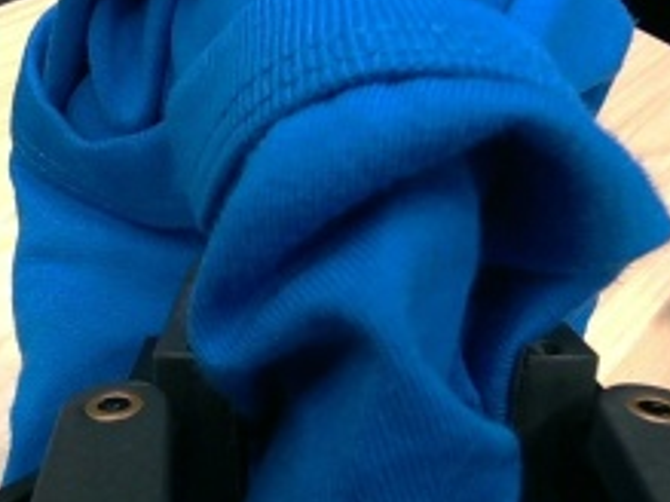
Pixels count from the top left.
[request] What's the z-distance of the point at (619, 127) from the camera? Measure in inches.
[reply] Depth: 16.1 inches.
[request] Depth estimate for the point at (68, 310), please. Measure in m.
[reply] The camera is 0.091 metres from the point at (68, 310).
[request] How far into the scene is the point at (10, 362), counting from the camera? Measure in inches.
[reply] 10.3 inches, roughly.
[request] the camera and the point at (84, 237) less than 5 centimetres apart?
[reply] nope
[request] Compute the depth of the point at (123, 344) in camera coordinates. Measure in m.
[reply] Somewhere near 0.090 metres.
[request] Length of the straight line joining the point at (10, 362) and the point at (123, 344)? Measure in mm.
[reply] Straight line: 204 millimetres.
